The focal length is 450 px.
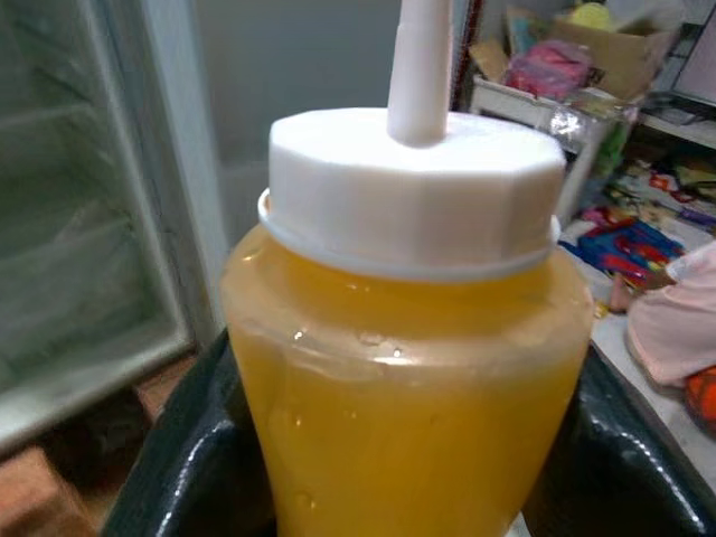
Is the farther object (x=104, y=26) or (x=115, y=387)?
(x=115, y=387)

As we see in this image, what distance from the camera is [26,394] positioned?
71.4 centimetres

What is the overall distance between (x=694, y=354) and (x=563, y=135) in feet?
2.34

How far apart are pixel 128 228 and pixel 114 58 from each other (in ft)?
0.98

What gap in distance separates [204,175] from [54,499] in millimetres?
531

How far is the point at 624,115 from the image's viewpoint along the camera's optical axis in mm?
1358

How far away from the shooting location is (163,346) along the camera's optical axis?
80.1 cm

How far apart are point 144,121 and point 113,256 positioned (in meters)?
0.28

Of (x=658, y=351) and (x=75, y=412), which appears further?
(x=658, y=351)

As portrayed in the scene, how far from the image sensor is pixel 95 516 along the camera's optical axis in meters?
0.79

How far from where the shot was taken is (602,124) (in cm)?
133.8

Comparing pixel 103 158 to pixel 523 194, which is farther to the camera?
pixel 103 158

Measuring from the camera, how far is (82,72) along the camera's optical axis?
542 millimetres

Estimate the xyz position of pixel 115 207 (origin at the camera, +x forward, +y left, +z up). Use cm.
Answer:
(69.3, 37.3, 8.6)

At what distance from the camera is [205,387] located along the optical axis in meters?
0.06

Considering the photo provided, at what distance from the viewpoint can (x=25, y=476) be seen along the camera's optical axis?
0.66m

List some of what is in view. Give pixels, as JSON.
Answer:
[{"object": "yellow squeeze bottle", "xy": [410, 369]}]

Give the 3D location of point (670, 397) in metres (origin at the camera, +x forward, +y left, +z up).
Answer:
(1.061, -0.734, -0.316)
